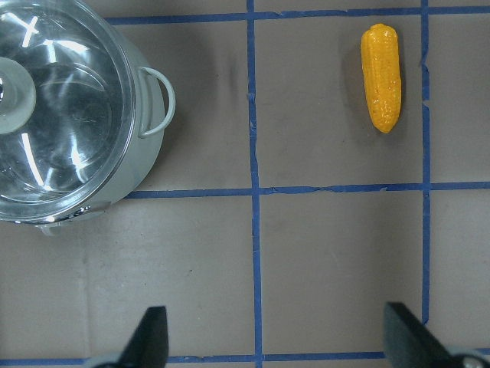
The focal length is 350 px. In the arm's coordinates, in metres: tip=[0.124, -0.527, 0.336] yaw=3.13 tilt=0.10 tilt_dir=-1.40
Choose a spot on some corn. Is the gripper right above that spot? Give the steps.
Corn: at (381, 77)
Going straight down, the gripper lands at: (261, 227)
Gap right in the image ≈ 0.155 m
Gap up in the image ≈ 0.194 m
Image right, in the arm's axes = (cos(yaw), sin(yaw)) = (cos(3.13), sin(3.13)) = (-1.000, 0.012)
Image up, in the arm's axes = (-sin(yaw), cos(yaw)) = (-0.012, -1.000)
Move = gap right × image right + gap up × image up = 0.155 × (-1.000, 0.012) + 0.194 × (-0.012, -1.000) = (-0.157, -0.192) m
Goal = tip + move = (0.124, -0.527) + (-0.157, -0.192) = (-0.033, -0.719) m
Length of the move = √((-0.157)² + (-0.192)²) = 0.248 m
Lined up (within 0.02 m)? 0.248 ≥ 0.02, so no
